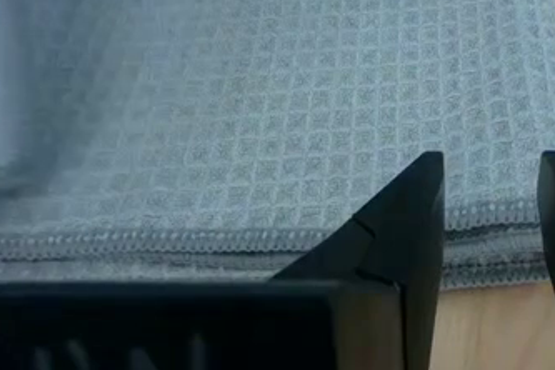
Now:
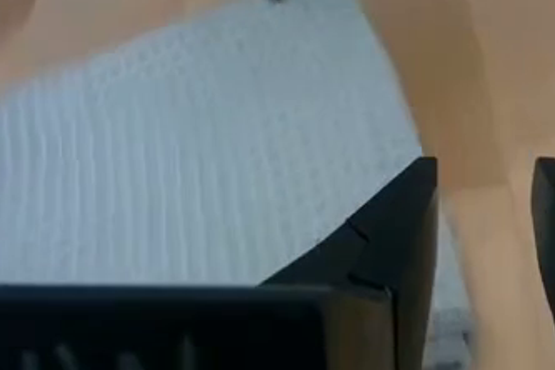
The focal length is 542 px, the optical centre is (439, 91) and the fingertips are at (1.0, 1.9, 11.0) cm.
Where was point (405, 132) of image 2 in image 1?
[547, 38]
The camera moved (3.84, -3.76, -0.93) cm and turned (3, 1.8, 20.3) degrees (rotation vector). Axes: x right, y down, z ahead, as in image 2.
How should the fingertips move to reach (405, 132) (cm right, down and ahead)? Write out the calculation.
Same point in image 1: (547, 38)
Lens distortion: small
With the camera's turn undone = (547, 38) rotated by (-3, -1.8, -20.3) degrees = (509, 35)
Shift in x = 509 - 405 = 104 px
Pixels from centre = 509 - 439 = 70 px
Depth = (focal length · move right - pixels from centre · move ahead) / shift = (542 · 3.84 - 70 · (-0.93)) / 104 = (2081.28 - (-65.1)) / 104 = 2146.38 / 104 = 20.6 cm
Right of the camera = (x - centre x) · depth / focal length = (405 - 439) · 20.6 / 542 = -1.3 cm
Down from the camera = (y - centre y) · depth / focal length = (132 - 91) · 20.6 / 542 = 1.6 cm
From the fingertips = (right, down, depth) - fingertips = (-1.3, 1.6, 20.6) - (1.0, 1.9, 11.0) = (-2.3, -0.3, 9.6) cm
Is that point where the fingertips would close? no
